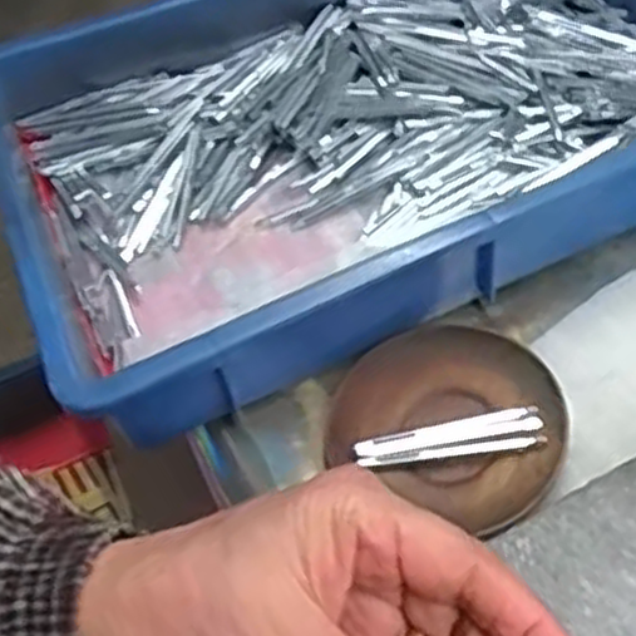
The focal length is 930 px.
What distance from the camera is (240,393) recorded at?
0.474 m

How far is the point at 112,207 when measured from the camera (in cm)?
57.5

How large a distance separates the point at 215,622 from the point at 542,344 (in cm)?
28.8

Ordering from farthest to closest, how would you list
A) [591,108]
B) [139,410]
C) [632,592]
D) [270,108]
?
[270,108]
[591,108]
[139,410]
[632,592]

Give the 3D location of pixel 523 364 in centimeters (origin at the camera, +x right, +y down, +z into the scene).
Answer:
(10.5, 2.4, 47.2)

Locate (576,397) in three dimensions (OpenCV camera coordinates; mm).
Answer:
(132, 41, 470)

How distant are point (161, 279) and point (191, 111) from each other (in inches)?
4.74

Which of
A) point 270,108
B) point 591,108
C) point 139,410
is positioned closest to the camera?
point 139,410

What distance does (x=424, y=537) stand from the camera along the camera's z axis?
0.260 m

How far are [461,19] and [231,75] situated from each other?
0.156 meters

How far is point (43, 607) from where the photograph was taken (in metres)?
0.266

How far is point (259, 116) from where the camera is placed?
1.938 ft

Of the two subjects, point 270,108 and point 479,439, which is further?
point 270,108

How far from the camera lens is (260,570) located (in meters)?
0.252

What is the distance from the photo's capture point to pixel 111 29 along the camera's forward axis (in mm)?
583

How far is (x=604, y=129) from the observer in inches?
20.85

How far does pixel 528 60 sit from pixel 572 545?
32.8cm

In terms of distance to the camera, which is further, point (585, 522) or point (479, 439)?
point (479, 439)

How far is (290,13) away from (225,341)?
29.1 cm

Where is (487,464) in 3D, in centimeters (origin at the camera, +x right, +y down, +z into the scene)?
(8.1, 7.0, 44.6)

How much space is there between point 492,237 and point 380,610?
230 mm

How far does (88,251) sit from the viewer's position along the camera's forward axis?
0.562 metres

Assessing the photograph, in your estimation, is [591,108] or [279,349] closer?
[279,349]
